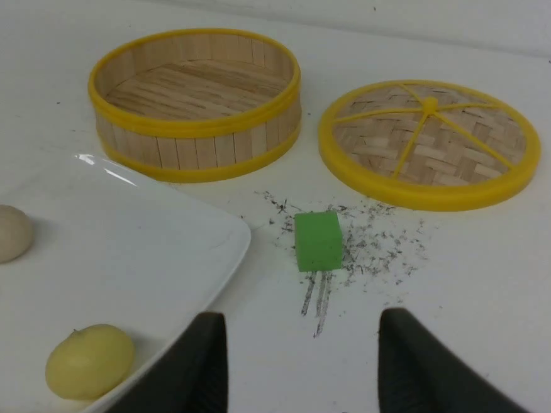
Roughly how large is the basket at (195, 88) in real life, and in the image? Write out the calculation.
Real span ≈ 20.1 cm
Opposite edges: (94, 107), (299, 103)
Span in pixels = √((299 - 94)² + (107 - 103)²) = 205 px
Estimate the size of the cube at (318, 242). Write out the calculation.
Real span ≈ 4.7 cm
Opposite edges: (317, 212), (320, 270)
Span in pixels = √((320 - 317)² + (270 - 212)²) = 58 px
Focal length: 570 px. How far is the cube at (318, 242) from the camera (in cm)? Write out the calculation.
Depth = focal length × real span / span in pixels = 570 × 4.7 / 58 = 46.2 cm
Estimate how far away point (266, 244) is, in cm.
48.7
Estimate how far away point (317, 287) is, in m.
0.45
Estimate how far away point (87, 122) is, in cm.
64.5
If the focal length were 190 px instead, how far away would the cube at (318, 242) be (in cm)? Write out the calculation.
Depth = focal length × real span / span in pixels = 190 × 4.7 / 58 = 15.4 cm
